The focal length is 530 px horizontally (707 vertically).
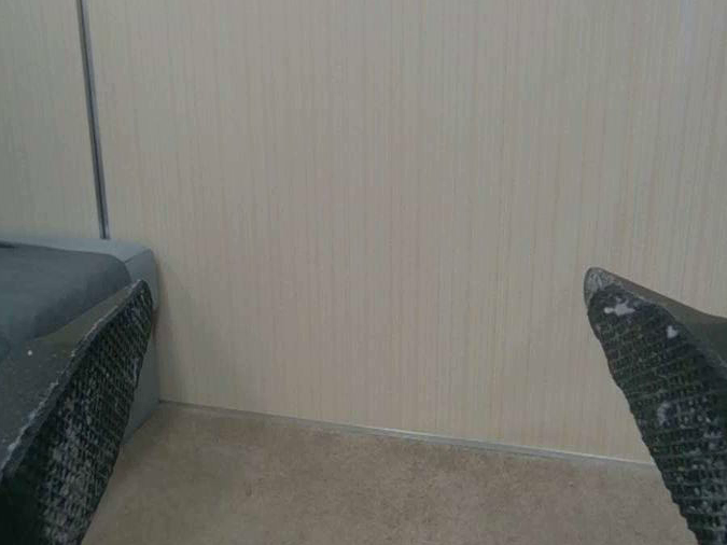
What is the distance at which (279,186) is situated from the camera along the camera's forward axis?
0.95 m

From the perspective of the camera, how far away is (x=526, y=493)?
0.87m

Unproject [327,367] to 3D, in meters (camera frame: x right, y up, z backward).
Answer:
(-0.070, -0.138, -1.010)

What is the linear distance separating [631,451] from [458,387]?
302mm

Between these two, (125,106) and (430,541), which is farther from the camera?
(125,106)

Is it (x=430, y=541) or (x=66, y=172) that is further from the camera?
(x=66, y=172)

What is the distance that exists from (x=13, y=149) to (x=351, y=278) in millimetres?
734

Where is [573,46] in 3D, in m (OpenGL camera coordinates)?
(0.312, 0.253, -0.814)

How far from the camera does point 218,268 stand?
1.01 m

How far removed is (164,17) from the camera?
920 millimetres

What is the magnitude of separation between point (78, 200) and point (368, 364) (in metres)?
0.64

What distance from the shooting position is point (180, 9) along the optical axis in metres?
0.91

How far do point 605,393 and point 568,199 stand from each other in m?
0.26

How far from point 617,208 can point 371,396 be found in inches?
19.06

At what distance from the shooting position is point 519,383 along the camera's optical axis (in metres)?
0.95

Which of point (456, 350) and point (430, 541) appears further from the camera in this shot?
point (456, 350)

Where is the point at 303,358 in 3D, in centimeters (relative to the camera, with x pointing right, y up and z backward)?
(-11.8, -12.5, -101.5)

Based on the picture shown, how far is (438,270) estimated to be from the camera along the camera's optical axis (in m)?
0.93

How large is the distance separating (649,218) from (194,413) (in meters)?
0.87

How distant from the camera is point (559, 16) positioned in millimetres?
808

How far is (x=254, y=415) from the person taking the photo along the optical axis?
1059 mm
